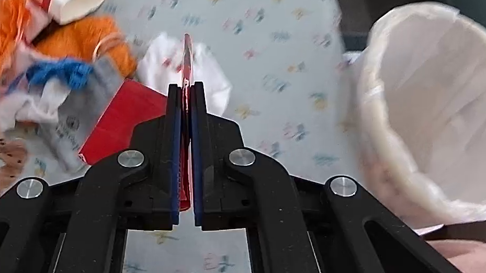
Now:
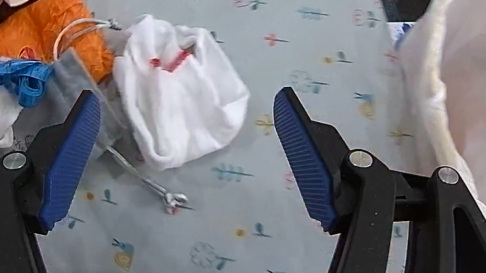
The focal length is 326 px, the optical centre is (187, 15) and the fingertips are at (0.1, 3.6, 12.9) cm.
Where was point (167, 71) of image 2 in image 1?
[174, 71]
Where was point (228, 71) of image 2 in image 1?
[218, 72]
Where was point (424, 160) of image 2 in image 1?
[365, 146]
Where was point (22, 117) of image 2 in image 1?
[68, 100]
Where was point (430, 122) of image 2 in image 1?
[367, 112]
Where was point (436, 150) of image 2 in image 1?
[372, 133]
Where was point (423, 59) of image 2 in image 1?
[363, 66]
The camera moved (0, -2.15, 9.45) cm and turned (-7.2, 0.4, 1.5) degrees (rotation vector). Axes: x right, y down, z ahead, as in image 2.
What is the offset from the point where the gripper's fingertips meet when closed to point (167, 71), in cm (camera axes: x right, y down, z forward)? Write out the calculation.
Match in image 1: (174, 71)
Lens distortion: small
Without the rotation = (174, 71) rotated by (7.2, -0.4, -1.5) degrees = (173, 30)
Shift in y = 30 - 71 = -41 px
Pixels from centre = 30 - 15 = 15 px
Depth = (focal length * move down - pixels from centre * move ahead) / shift = (326 * (-2.15) - 15 * 9.45) / (-41) = (-700.9 - 141.75) / (-41) = -842.65 / (-41) = 20.6 cm
Right of the camera = (x - centre x) * depth / focal length = (167 - 187) * 20.6 / 326 = -1.3 cm
Down from the camera = (y - centre y) * depth / focal length = (71 - 15) * 20.6 / 326 = 3.5 cm
From the fingertips = (right, down, depth) - fingertips = (-1.3, 3.5, 20.6) - (0.1, 3.6, 12.9) = (-1.4, -0.1, 7.7) cm
Between the fingers? no
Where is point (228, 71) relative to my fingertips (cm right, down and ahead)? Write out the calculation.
Match in image 1: (218, 72)
Lens distortion: small
Without the rotation = (218, 72) rotated by (7.2, -0.4, -1.5) degrees = (216, 30)
Shift in y = 30 - 71 = -41 px
Pixels from centre = 30 - 15 = 15 px
Depth = (focal length * move down - pixels from centre * move ahead) / shift = (326 * (-2.15) - 15 * 9.45) / (-41) = (-700.9 - 141.75) / (-41) = -842.65 / (-41) = 20.6 cm
Right of the camera = (x - centre x) * depth / focal length = (228 - 187) * 20.6 / 326 = 2.6 cm
Down from the camera = (y - centre y) * depth / focal length = (71 - 15) * 20.6 / 326 = 3.5 cm
From the fingertips = (right, down, depth) - fingertips = (2.6, 3.5, 20.6) - (0.1, 3.6, 12.9) = (2.5, -0.1, 7.7) cm
Between the fingers? no
